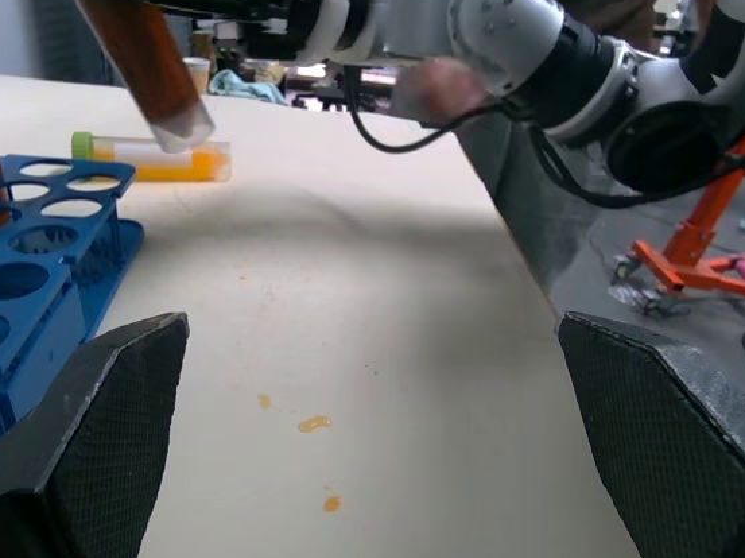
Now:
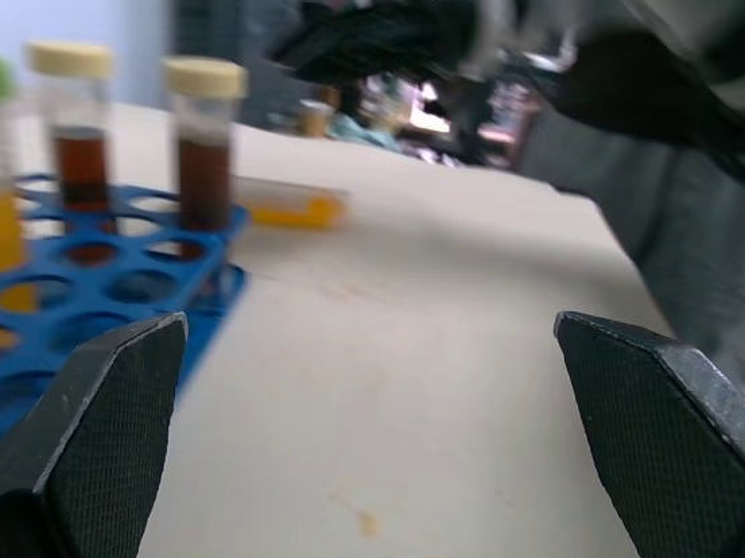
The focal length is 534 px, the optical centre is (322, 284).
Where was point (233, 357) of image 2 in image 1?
[138, 297]
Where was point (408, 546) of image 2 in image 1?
[296, 413]
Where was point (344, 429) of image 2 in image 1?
[239, 339]
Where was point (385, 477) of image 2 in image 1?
[276, 370]
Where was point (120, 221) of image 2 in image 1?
[12, 189]
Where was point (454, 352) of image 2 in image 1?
[331, 271]
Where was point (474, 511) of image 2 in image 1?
[347, 383]
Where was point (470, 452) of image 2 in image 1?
[344, 343]
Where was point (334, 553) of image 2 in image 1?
[238, 426]
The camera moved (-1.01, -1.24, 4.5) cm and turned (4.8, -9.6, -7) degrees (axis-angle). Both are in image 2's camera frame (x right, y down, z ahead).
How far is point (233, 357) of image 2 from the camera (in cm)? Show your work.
In image 1: (138, 297)
Lens distortion: small
Corrected for the turn = (138, 297) rotated by (-4.8, 9.6, 7) degrees = (230, 324)
Parallax in y = 324 - 357 = -33 px
Pixels from centre = 324 - 284 = 40 px
Depth = (focal length * move down - pixels from centre * move ahead) / parallax = (534 * (-1.24) - 40 * 4.5) / (-33) = (-662.16 - 180) / (-33) = -842.16 / (-33) = 25.5 cm
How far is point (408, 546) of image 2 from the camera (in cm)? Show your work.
In image 1: (296, 413)
Lens distortion: small
Corrected for the turn = (296, 413) rotated by (-4.8, 9.6, 7) degrees = (367, 463)
Parallax in y = 463 - 546 = -83 px
Pixels from centre = 463 - 284 = 179 px
Depth = (focal length * move down - pixels from centre * move ahead) / parallax = (534 * (-1.24) - 179 * 4.5) / (-83) = (-662.16 - 805.5) / (-83) = -1467.66 / (-83) = 17.7 cm
